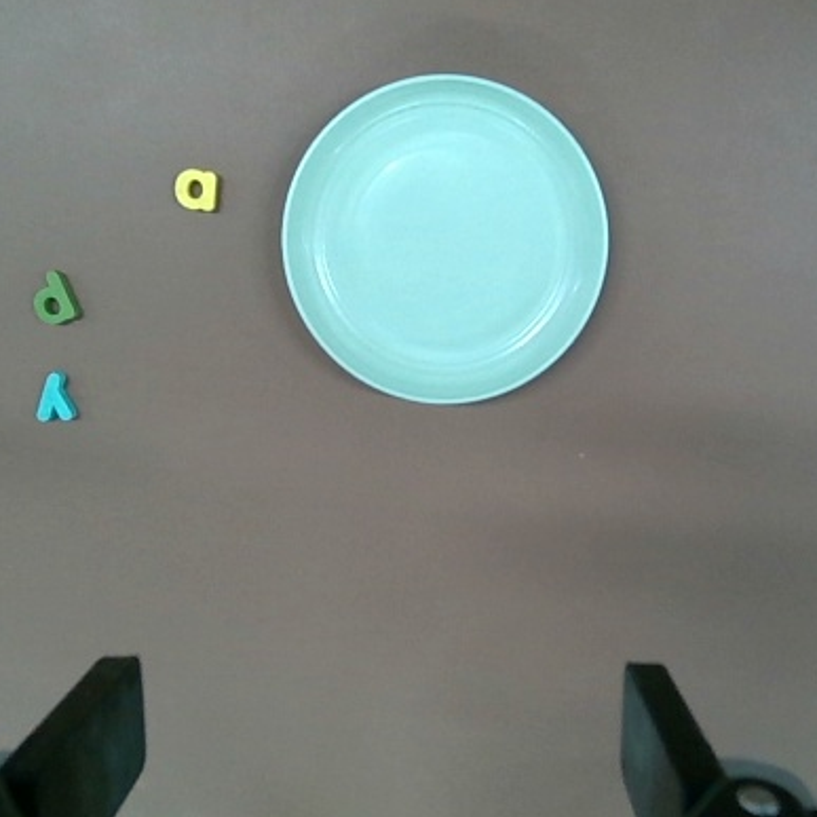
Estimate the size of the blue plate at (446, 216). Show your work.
Physical size ~ 19.8 cm
Edges: (445, 77), (445, 402)
Size in the image = 402 - 77 = 325 px
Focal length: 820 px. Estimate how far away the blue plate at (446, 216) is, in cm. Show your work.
Depth = focal length * physical size / size in the image = 820 * 19.8 / 325 = 50.0 cm
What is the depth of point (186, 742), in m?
0.61
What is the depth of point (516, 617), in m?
0.58
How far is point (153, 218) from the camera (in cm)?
52.1
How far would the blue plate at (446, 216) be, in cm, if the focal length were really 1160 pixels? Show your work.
Depth = focal length * physical size / size in the image = 1160 * 19.8 / 325 = 70.7 cm
